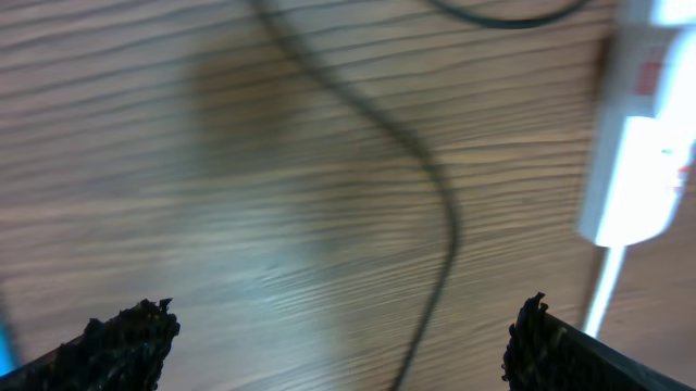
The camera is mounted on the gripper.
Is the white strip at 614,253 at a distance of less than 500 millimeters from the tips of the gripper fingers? yes
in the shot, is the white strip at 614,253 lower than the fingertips no
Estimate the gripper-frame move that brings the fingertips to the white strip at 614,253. 229 millimeters to the right, 99 millimeters down, 180 millimeters forward
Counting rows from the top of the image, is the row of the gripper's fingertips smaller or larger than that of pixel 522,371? smaller
